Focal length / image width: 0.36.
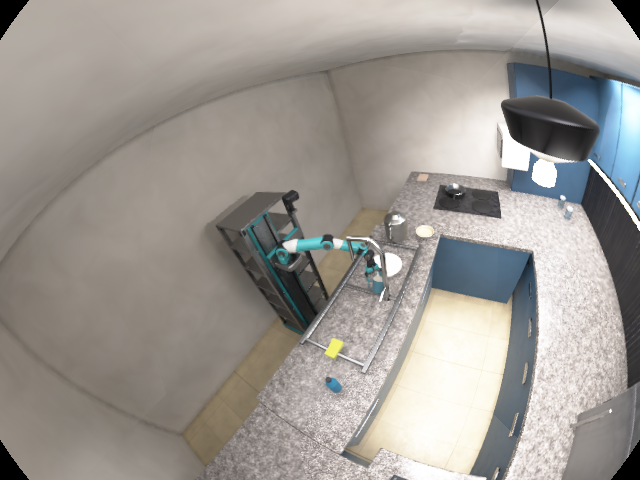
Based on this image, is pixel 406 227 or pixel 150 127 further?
pixel 406 227

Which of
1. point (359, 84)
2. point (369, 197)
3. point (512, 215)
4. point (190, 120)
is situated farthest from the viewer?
point (369, 197)

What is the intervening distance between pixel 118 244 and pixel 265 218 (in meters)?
1.247

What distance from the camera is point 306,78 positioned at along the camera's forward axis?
2.606 meters

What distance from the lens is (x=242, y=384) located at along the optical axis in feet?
7.312

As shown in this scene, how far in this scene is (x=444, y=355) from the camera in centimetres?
188.5

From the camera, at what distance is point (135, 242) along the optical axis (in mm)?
1412

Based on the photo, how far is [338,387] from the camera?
1.150 m

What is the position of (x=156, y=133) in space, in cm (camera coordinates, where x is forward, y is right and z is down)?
(137.9, -133.8, -87.1)

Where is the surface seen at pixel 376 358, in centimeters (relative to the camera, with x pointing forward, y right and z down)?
(130.9, 36.7, 77.0)

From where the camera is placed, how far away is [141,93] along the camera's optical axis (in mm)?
550

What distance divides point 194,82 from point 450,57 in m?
2.901

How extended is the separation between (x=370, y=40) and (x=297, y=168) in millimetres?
1872

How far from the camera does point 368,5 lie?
0.475 metres

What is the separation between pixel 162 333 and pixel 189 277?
2.055ft

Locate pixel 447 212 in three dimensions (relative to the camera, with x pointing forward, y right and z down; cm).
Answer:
(220.1, 139.1, -30.0)

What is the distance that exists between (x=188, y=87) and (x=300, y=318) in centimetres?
227.7

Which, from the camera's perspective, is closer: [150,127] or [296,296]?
[150,127]

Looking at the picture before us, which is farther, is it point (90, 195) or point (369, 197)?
point (369, 197)

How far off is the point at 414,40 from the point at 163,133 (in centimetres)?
220.5

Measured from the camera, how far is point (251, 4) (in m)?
0.320

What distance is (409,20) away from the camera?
2.210 feet

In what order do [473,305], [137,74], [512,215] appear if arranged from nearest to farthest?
[137,74], [512,215], [473,305]
